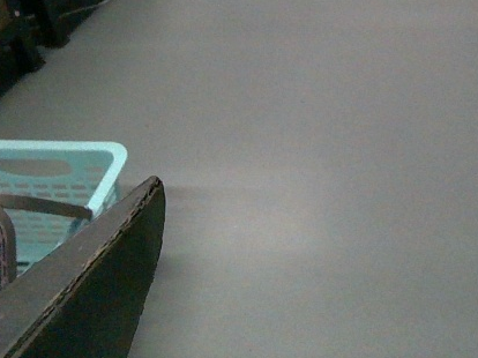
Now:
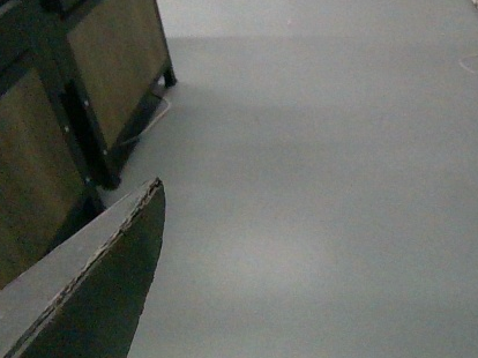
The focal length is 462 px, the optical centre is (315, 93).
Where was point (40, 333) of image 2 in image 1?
on the gripper
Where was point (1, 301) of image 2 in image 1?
on the gripper
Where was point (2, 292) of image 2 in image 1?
on the gripper
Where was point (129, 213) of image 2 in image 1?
on the gripper
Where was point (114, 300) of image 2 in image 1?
on the gripper
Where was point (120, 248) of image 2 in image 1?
on the gripper
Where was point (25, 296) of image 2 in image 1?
on the gripper
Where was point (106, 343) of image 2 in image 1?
on the gripper
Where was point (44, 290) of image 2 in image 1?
on the gripper
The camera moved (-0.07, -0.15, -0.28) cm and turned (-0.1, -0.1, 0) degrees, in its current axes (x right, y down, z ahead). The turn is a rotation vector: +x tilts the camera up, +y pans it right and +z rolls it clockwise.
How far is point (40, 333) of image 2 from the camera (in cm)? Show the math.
Match in image 1: it moves with the camera, so can't triangulate
Depth ≈ 6.1 cm
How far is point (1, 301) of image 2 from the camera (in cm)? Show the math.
Match in image 1: it moves with the camera, so can't triangulate
Depth ≈ 6.5 cm
